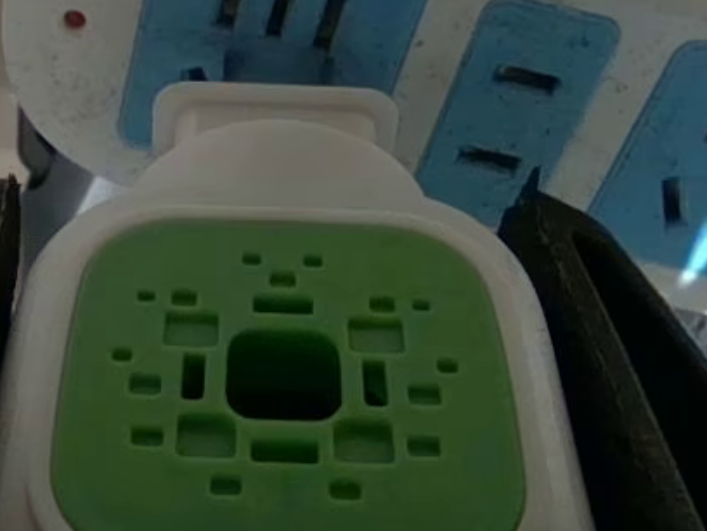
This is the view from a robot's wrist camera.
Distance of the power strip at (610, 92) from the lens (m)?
Looks like 0.154m.
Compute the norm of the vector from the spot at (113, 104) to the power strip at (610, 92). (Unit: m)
My estimate is 0.064m.
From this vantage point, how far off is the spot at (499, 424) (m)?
That's 0.084m.
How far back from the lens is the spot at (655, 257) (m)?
The camera is 0.169m from the spot at (655, 257).
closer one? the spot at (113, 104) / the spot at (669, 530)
The spot at (669, 530) is closest.
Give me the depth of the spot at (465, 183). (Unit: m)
0.159m, roughly.
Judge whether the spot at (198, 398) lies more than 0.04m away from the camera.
yes
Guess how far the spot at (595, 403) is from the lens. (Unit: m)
0.092m or so.
